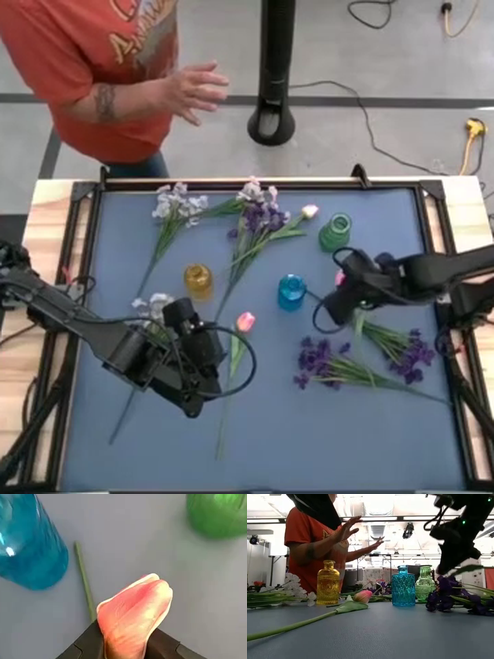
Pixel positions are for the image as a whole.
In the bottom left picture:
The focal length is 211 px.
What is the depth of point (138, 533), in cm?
21.1
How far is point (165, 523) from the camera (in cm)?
21.1
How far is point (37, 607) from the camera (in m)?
0.204
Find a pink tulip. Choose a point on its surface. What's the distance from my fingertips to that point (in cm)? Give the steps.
Where the fingertips would meet: at (124, 628), depth ~ 10.9 cm
Pink tulip: at (133, 630), depth ~ 8.6 cm
Ahead = object depth - fingertip depth = 8.6 - 10.9 = -2.3 cm
Right of the fingertips ~ 0.2 cm
Down from the fingertips ~ -0.3 cm
Total distance = sqrt(ahead**2 + right**2 + down**2) = sqrt((-2.3)**2 + 0.2**2 + (-0.3)**2) = 2.3 cm
